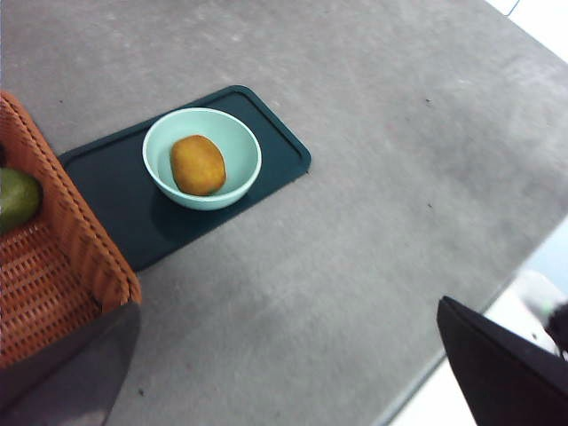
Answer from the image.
Hey, how wide's the bowl?
A) 71 mm
B) 124 mm
C) 218 mm
D) 380 mm
B
